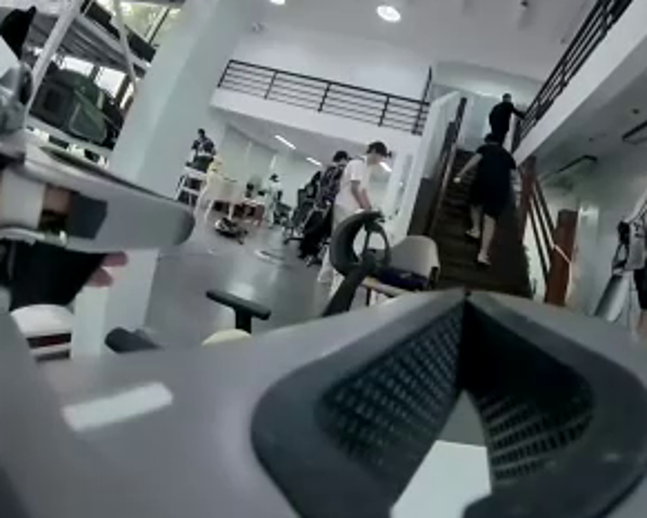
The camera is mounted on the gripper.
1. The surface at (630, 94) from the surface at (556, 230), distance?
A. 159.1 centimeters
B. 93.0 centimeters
A.
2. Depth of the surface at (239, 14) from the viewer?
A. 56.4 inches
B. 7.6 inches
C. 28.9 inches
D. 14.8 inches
A.
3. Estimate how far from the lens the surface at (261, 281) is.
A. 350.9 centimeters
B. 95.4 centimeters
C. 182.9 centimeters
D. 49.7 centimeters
A.
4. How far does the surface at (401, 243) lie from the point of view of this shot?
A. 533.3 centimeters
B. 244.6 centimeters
B.
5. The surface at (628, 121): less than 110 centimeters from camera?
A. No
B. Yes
A.
